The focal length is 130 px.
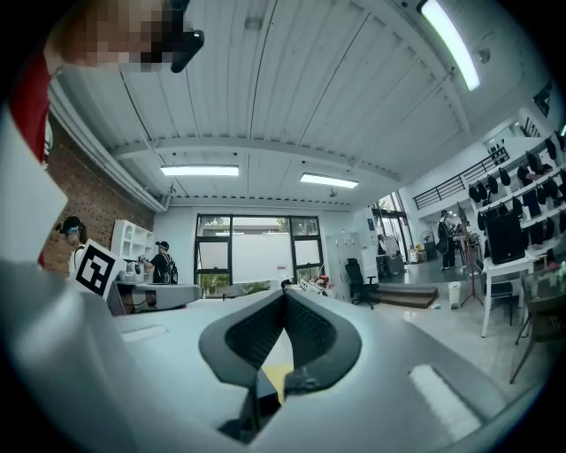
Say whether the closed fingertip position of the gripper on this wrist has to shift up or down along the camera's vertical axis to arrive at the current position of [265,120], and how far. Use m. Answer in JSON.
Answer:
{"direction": "up", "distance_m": 1.330}

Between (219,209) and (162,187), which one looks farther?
(219,209)

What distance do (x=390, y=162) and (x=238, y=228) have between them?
382.0 cm

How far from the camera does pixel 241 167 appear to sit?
219.4cm

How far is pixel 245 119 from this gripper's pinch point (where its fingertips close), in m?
1.871

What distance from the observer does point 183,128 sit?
1258 millimetres

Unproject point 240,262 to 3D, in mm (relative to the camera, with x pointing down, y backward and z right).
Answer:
(944, -3230, -1116)

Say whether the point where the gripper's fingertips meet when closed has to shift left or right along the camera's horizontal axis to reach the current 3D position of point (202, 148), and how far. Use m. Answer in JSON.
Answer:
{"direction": "left", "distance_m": 1.069}

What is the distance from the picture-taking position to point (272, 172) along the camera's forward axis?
2.431 meters

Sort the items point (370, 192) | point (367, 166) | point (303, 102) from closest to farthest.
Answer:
point (303, 102) < point (367, 166) < point (370, 192)

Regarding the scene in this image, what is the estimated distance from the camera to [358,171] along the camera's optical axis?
7.211 feet

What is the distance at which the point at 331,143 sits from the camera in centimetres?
178.3

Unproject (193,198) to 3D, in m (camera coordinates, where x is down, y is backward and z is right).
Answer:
(-0.672, -2.978, -2.304)

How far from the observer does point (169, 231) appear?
2746mm

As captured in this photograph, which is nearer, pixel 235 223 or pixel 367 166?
pixel 367 166

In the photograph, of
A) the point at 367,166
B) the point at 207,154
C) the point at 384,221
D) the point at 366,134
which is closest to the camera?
the point at 366,134

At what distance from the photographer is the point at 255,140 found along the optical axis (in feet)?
5.371

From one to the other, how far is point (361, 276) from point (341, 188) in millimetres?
2191

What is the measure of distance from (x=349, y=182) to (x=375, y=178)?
0.987 metres

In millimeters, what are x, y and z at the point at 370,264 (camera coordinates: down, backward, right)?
(1077, -3245, 2371)

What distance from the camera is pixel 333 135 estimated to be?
163.2 centimetres

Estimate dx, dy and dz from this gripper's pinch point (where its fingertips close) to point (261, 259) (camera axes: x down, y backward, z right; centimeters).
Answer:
(84.8, -328.2, -58.7)

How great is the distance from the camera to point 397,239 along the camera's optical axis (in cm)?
415.0

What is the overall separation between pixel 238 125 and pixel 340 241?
3.215 meters

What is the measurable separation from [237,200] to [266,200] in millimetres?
756

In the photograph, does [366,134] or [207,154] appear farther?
[207,154]

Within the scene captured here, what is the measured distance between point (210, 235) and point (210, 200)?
91.1 cm
